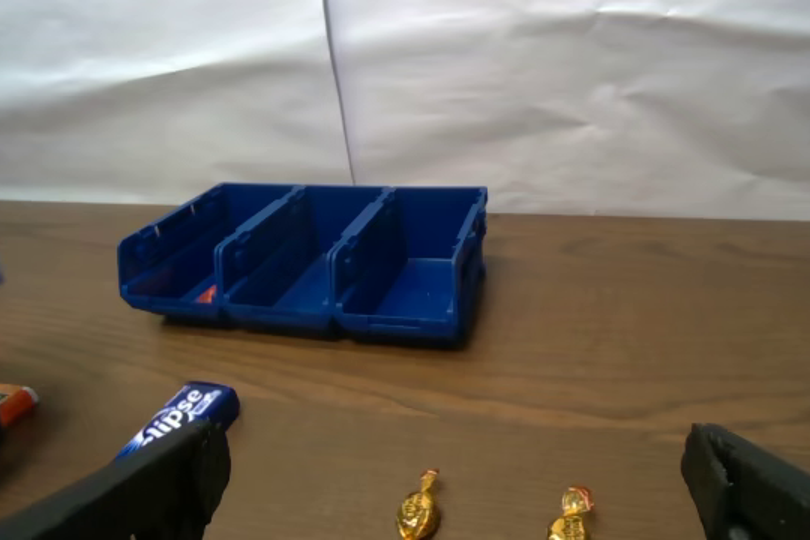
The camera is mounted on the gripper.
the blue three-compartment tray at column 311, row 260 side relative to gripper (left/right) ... left
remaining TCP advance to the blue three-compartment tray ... 38.3cm
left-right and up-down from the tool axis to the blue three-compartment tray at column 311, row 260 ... left: 16.4cm, then down: 15.6cm
